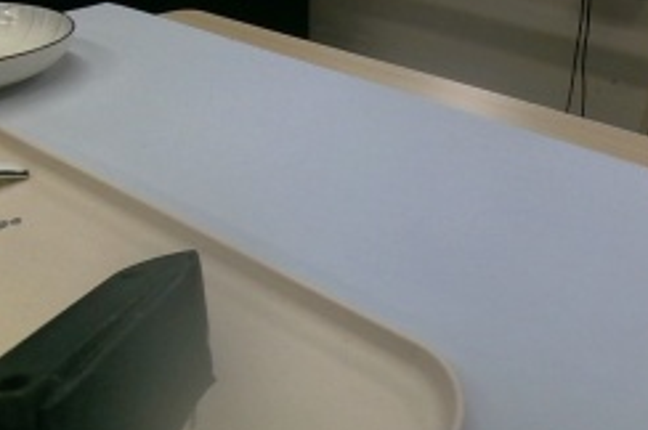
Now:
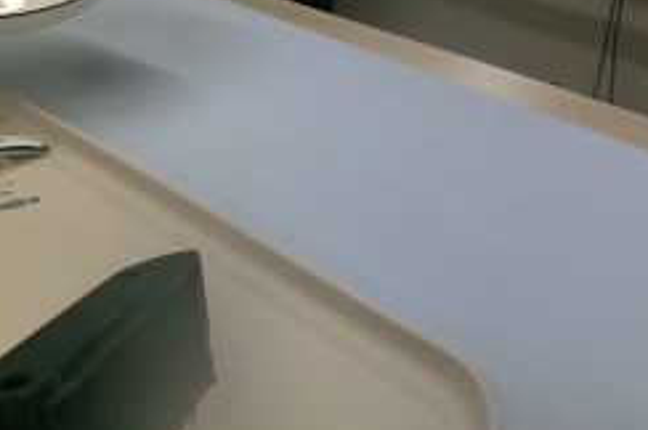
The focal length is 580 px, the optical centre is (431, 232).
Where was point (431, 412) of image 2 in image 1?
[402, 400]
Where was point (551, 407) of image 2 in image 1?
[516, 391]
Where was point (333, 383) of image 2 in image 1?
[308, 378]
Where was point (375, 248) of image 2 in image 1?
[348, 253]
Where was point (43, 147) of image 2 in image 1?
[24, 171]
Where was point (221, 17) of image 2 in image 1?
[196, 45]
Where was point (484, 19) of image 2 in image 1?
[457, 43]
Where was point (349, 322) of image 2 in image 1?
[323, 321]
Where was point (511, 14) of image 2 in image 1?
[483, 37]
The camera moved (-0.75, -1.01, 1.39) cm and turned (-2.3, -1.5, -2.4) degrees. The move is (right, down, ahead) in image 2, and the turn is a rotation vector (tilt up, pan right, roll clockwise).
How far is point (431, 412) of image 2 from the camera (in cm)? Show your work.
In image 1: (402, 400)
Lens distortion: small
Corrected for the turn = (402, 400) rotated by (2.3, 1.5, 2.4) degrees = (411, 374)
Shift in y = 374 - 412 = -38 px
Pixels from centre = 374 - 232 = 142 px
Depth = (focal length * move down - pixels from centre * move ahead) / shift = (580 * (-1.01) - 142 * 1.39) / (-38) = (-585.8 - 197.38) / (-38) = -783.18 / (-38) = 20.6 cm
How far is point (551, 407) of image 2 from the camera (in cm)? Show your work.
In image 1: (516, 391)
Lens distortion: small
Corrected for the turn = (516, 391) rotated by (2.3, 1.5, 2.4) degrees = (524, 371)
Shift in y = 371 - 407 = -36 px
Pixels from centre = 371 - 232 = 139 px
Depth = (focal length * move down - pixels from centre * move ahead) / shift = (580 * (-1.01) - 139 * 1.39) / (-36) = (-585.8 - 193.21) / (-36) = -779.01 / (-36) = 21.6 cm
